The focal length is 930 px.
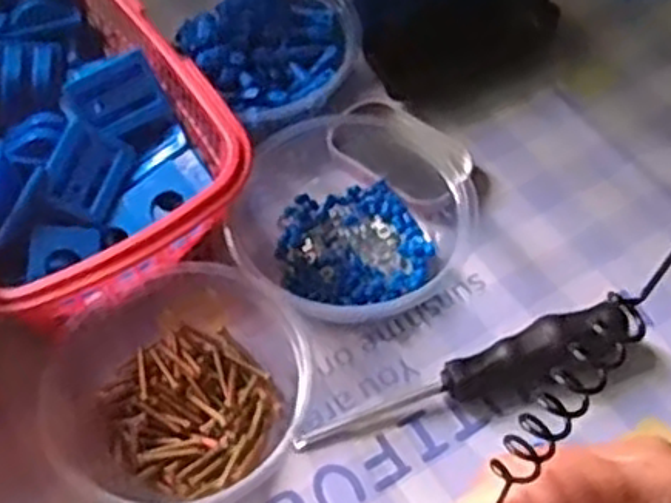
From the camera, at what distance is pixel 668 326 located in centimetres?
44.3

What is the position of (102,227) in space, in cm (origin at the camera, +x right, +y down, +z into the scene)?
(-11.3, -1.2, 44.7)

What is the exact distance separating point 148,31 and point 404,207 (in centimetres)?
15.8

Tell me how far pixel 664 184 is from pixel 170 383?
27.1cm

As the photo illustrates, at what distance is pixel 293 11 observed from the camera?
525 mm

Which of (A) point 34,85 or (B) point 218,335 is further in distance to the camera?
(A) point 34,85

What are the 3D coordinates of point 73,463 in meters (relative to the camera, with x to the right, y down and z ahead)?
(-0.116, 0.094, 0.408)

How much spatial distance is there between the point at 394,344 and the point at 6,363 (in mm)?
181

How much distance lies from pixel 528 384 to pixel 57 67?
291 mm

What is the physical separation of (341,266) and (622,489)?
23.0cm

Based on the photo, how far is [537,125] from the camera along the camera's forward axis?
51.2cm

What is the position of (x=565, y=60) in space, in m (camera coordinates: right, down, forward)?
(0.130, -0.108, 0.530)

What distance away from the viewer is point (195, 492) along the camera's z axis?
395 millimetres

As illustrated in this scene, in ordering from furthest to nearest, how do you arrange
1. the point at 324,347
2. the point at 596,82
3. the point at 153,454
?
the point at 596,82
the point at 324,347
the point at 153,454

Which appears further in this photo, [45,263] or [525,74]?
[525,74]

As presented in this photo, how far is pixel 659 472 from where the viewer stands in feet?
0.838

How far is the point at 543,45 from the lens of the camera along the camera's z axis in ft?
1.753

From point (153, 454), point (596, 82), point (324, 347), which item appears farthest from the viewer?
point (596, 82)

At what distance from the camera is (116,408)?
0.417m

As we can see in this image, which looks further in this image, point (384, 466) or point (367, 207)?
point (367, 207)

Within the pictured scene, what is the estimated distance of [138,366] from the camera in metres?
0.427

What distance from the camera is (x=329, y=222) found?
476mm
